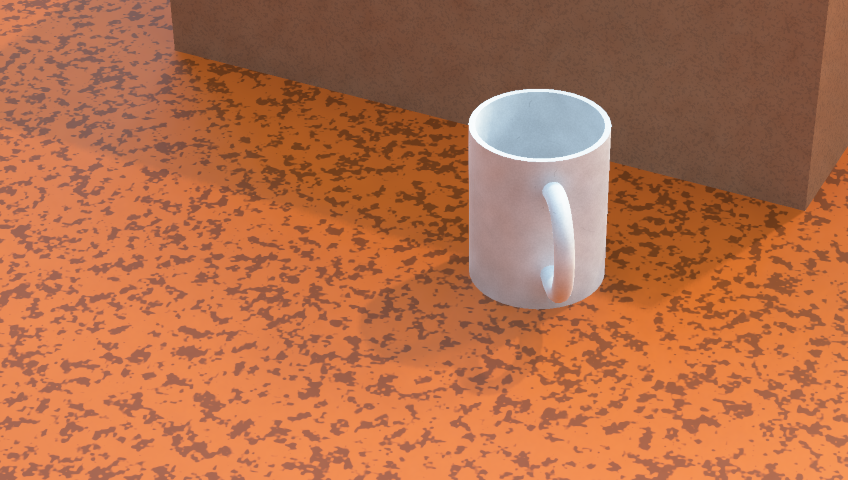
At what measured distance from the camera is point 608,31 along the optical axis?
3.458 ft

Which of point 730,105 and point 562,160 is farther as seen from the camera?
point 730,105

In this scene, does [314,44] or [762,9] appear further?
[314,44]

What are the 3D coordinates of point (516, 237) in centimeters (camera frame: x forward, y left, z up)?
(96.2, -4.5, 0.1)

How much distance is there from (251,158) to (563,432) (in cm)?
28.9

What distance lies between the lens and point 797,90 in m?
1.018

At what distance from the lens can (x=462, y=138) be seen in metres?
1.120

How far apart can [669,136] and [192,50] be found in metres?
0.309

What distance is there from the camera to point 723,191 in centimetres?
107.0

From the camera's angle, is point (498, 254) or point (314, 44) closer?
point (498, 254)

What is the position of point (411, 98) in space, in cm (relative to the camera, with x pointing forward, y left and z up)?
(114.1, 0.7, 8.1)

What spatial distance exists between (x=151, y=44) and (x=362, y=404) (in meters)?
0.379

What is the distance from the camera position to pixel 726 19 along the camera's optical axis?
1016mm

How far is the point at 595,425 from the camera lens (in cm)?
90.9

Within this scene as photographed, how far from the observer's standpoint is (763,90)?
3.371 ft

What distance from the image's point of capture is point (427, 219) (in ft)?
3.450

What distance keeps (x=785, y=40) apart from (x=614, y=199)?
128 millimetres
